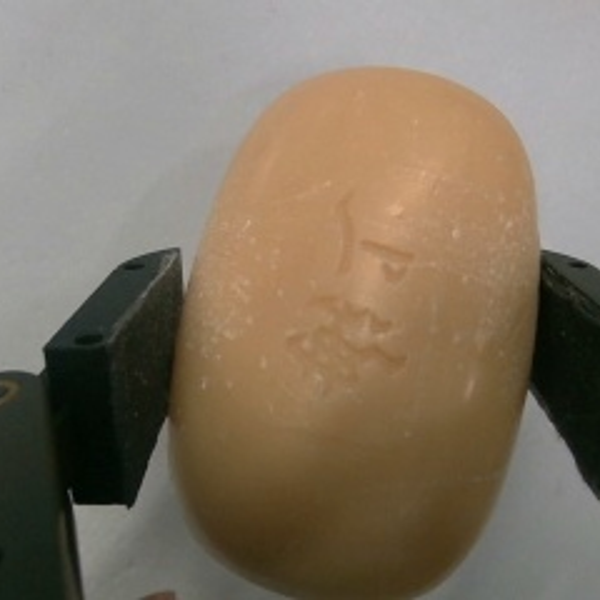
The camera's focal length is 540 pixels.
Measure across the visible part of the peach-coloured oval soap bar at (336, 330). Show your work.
Real size ~ 5.5 cm
Endpoints: (187, 306), (529, 363)
Size in pixels = sqrt((529 - 187)**2 + (363 - 306)**2) = 347 px
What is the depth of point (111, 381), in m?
0.072
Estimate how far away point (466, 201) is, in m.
0.084
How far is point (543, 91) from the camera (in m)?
0.142
